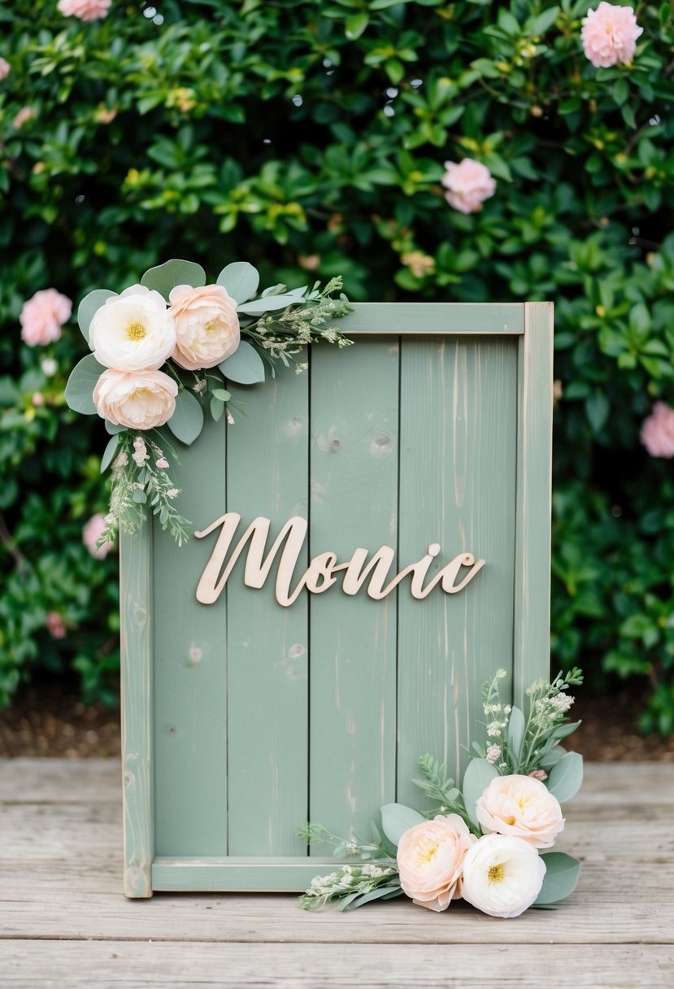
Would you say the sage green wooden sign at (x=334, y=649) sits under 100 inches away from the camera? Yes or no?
Yes
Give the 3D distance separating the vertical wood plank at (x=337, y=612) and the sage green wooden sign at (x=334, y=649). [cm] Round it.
Around 4 centimeters
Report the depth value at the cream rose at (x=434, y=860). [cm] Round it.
Around 128 centimeters
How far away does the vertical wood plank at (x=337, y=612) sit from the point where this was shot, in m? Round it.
Around 1.35 meters
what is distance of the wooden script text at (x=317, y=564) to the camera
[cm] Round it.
Around 134 centimeters
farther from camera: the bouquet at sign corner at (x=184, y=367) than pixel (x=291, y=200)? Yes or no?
No
